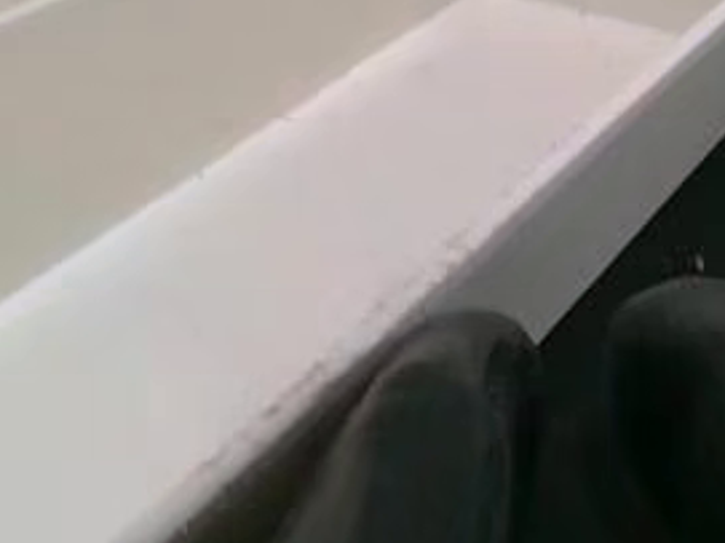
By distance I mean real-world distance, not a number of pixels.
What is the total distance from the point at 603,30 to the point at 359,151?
0.056m

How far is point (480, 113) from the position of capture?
17.0cm

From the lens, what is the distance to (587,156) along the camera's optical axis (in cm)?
10.9

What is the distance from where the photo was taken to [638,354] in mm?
86

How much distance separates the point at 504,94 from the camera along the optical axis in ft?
0.571

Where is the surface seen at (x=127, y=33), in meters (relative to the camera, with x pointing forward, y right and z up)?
(0.138, -0.029, 0.030)

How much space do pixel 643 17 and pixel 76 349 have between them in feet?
0.373

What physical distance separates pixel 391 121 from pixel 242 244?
0.035 meters

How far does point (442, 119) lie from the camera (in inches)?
6.66

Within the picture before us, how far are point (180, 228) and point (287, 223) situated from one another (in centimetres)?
1.4

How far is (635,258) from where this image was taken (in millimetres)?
158

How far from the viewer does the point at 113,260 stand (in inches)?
5.66

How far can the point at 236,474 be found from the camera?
7.9 centimetres

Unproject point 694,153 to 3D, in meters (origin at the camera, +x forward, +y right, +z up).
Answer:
(0.149, 0.047, 0.017)

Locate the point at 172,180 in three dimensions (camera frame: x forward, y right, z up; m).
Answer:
(0.153, -0.026, 0.013)

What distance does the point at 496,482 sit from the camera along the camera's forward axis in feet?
0.220
